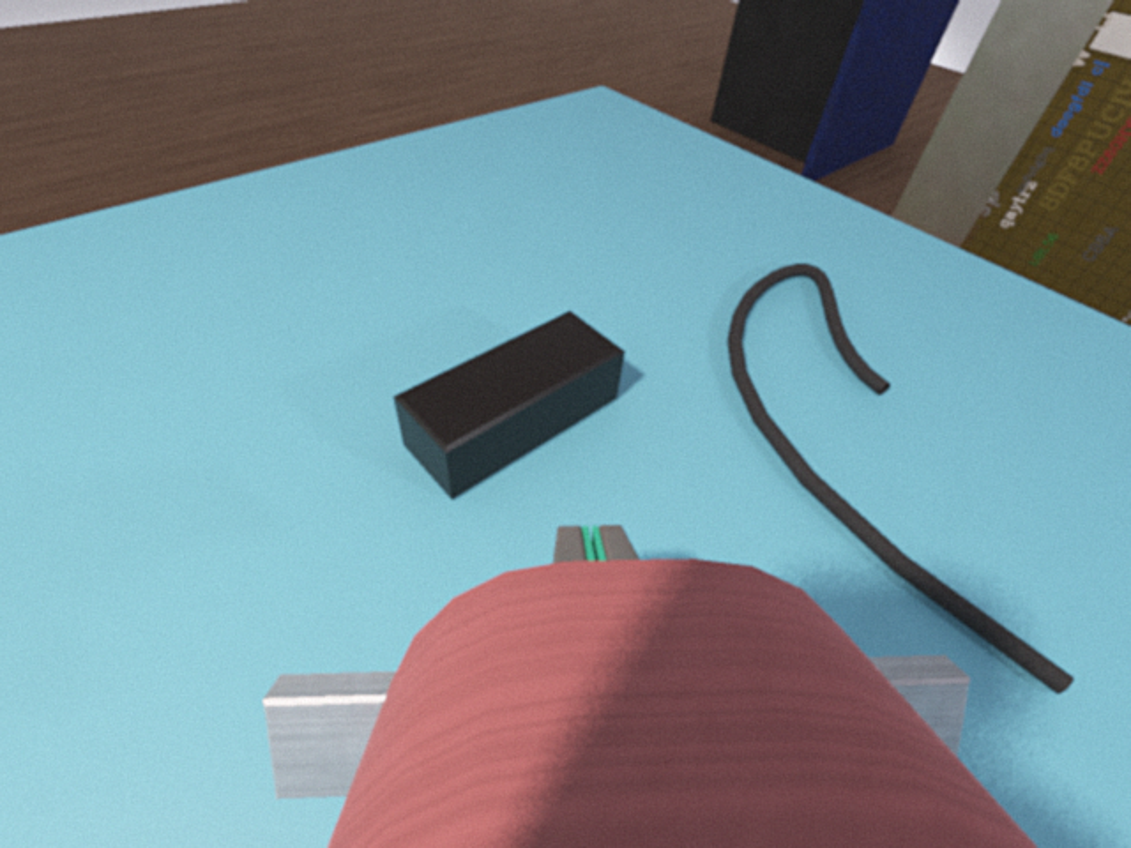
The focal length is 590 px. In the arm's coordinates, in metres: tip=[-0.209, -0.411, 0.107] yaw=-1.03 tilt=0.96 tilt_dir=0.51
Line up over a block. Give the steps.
Block: at (508, 401)
Going straight down, the gripper lands at: (571, 654)
Offset right in the picture: about -0.021 m
Offset up in the picture: about 0.076 m
Picture right, in the arm's axes = (cos(yaw), sin(yaw)) = (cos(-1.03), sin(-1.03)) = (0.515, -0.857)
Picture up, in the arm's axes = (-sin(yaw), cos(yaw)) = (0.857, 0.515)
Move = offset right * picture right + offset up * picture up = -0.021 * (0.515, -0.857) + 0.076 * (0.857, 0.515) = (0.054, 0.057) m
New position = tip + move = (-0.209, -0.411) + (0.054, 0.057) = (-0.155, -0.354) m
Length of the move = sqrt(0.054^2 + 0.057^2) = 0.079 m
Lined up before moving (within 0.02 m)? 0.079 >= 0.02, so no
